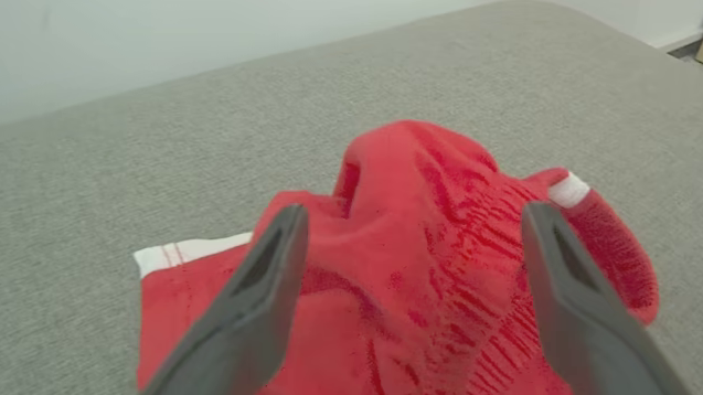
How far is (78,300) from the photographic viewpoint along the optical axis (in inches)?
9.08

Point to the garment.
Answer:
(422, 301)

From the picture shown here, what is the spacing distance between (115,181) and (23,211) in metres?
0.042

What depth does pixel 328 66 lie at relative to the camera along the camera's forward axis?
15.86 inches

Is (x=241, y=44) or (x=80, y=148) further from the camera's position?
(x=241, y=44)

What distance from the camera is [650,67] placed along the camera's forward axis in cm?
45.7

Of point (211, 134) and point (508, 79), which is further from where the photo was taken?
point (508, 79)

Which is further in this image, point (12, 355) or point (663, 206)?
point (663, 206)

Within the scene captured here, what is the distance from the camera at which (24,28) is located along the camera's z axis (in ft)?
1.540

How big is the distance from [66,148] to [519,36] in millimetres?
368

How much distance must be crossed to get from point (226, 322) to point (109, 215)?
0.696ft

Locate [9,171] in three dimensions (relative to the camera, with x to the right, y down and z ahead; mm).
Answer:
(-175, -13, 292)

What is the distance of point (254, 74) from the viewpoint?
38.8cm

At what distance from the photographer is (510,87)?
1.301 ft

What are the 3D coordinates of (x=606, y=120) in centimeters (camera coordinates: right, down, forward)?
(18.5, -5.6, 37.2)

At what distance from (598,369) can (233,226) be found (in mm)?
218

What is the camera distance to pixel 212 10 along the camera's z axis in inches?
21.61

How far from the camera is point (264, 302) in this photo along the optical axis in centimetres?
8.5
